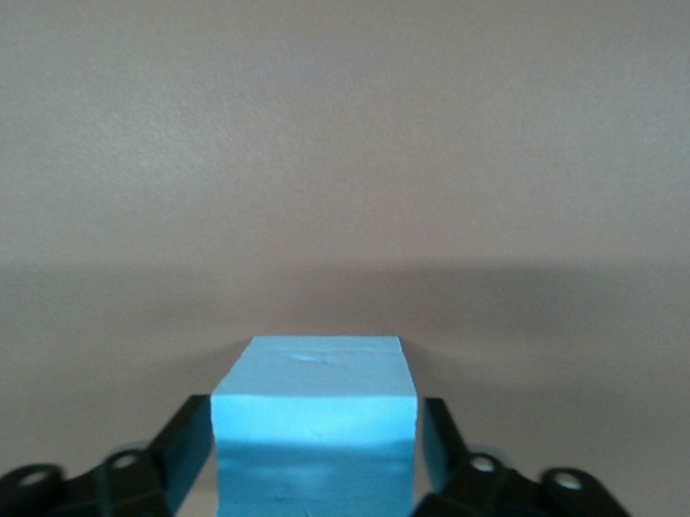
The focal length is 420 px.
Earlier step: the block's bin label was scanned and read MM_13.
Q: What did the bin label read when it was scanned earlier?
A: MM_13
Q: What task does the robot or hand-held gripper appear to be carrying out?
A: Grasping or placing a block
Q: Does the spot at pixel 315,179 lie beyond 80 millimetres of the camera? (Y/N)
A: Y.
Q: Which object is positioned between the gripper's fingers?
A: A light blue block
Q: Where along the depth axis is the spot at pixel 171,171, counting from the camera?
A: About 164 millimetres.
Q: Please verify whether the lens is less than 70 millimetres from the blue block at 315,425. (Y/N)
A: N.
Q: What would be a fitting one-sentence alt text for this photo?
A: A light blue block sits between two black gripper fingers above a plain greyish surface.
